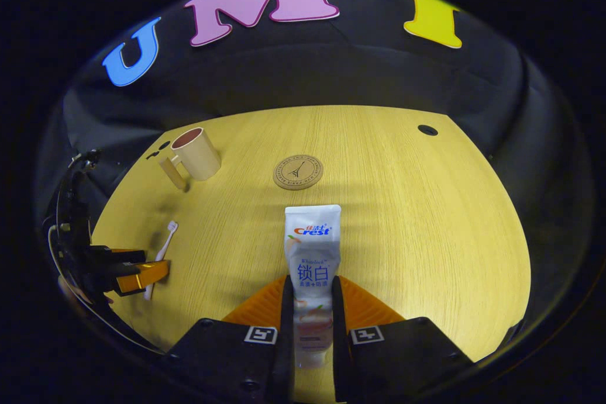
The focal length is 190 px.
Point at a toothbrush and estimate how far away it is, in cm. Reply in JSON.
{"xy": [171, 224], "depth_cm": 26.9}
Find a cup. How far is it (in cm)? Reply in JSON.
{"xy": [192, 147], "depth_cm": 28.7}
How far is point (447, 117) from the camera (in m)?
0.44
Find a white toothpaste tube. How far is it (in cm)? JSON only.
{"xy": [312, 221], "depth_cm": 13.9}
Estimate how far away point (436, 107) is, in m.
0.43
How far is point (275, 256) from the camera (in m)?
0.23
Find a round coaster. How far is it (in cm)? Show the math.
Position in the image: (299, 171)
Opposite edges: (274, 172), (322, 172)
Apparent size = 322 - 274 = 48 px
Physical size ≈ 8.8 cm
Distance = focal length · physical size / apparent size = 190 · 8.8 / 48 = 34.8 cm
